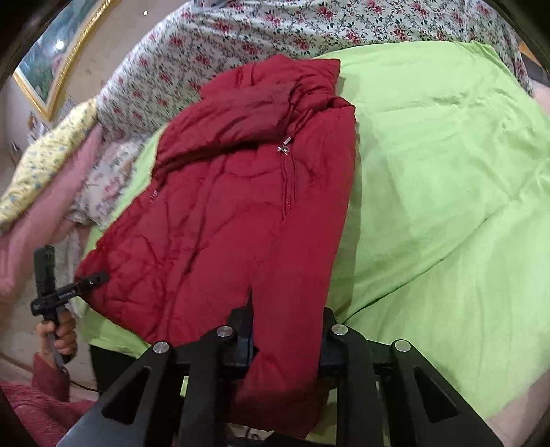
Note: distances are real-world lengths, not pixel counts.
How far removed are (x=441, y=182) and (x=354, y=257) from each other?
112 mm

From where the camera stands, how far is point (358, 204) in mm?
179

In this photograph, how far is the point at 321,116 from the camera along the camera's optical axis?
246 mm

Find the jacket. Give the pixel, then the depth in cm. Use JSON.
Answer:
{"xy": [223, 224], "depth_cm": 23.2}

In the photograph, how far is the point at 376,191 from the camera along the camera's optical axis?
17.8cm

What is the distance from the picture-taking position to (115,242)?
0.329 m

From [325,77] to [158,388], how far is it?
41.0 cm

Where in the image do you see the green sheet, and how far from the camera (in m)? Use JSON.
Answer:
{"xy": [447, 189], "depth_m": 0.140}

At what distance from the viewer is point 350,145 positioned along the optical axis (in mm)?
171

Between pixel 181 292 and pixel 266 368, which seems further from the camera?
pixel 181 292

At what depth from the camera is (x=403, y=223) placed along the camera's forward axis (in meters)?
0.147

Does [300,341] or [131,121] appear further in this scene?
[131,121]

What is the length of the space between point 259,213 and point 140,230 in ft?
0.887

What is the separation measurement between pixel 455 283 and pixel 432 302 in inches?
0.81

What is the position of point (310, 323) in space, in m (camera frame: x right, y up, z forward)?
(0.013, -0.036, 0.081)

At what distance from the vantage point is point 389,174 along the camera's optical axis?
0.594 feet

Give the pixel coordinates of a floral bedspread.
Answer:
(275,27)

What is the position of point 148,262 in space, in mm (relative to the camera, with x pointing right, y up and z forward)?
(-197, -41, 275)

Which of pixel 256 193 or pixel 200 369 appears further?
pixel 256 193

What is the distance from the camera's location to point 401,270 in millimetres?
127
